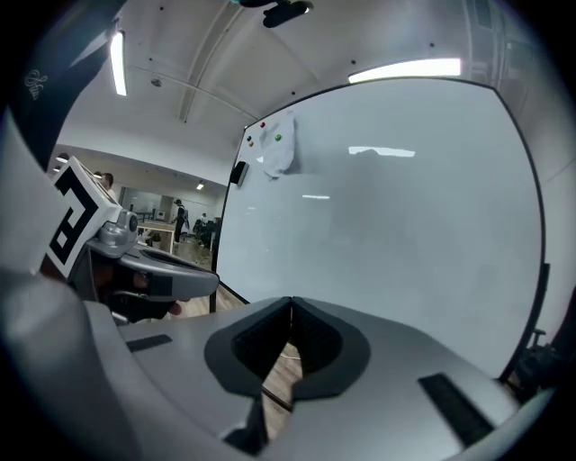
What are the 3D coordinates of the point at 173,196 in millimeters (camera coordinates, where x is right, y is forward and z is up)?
(-4109, 3799, 1160)

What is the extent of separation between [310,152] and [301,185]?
121 mm

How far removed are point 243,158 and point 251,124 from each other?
250mm

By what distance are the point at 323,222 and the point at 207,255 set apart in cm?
398.0

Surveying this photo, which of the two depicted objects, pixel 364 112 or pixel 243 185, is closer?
pixel 364 112

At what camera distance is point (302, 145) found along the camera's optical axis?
1.419 feet

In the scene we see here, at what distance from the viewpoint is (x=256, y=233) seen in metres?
0.50

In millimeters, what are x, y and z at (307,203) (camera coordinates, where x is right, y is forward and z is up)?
(49, 395, 80)

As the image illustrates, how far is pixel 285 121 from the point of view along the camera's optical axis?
48.8 centimetres

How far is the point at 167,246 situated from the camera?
2968mm

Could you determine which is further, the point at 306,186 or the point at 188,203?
the point at 188,203

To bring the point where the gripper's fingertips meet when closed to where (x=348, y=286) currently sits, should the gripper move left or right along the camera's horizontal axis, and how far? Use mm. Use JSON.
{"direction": "right", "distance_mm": 145}

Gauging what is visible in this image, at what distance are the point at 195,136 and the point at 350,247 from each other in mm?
3905

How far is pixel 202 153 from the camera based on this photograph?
267.0 cm

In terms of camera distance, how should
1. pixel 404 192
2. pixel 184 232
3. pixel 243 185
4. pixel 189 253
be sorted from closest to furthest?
pixel 404 192, pixel 243 185, pixel 189 253, pixel 184 232

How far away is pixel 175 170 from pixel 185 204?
2.19m

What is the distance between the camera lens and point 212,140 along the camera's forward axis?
2.73m

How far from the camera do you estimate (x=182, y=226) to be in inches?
147.65

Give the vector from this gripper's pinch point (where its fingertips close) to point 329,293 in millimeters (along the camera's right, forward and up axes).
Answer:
(106, 214, -110)

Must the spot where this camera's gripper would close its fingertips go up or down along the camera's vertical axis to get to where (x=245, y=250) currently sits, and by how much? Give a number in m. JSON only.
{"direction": "down", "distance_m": 0.031}

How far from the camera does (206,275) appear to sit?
0.12 meters

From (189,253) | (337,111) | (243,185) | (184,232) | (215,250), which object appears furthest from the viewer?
(184,232)

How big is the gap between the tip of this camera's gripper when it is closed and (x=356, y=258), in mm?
251

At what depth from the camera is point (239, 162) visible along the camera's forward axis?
23.15 inches

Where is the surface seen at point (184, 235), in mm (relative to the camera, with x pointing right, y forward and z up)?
(-3503, 3779, -181)

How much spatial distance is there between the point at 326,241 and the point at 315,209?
0.10 m

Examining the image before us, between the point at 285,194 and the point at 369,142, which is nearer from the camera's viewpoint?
the point at 369,142
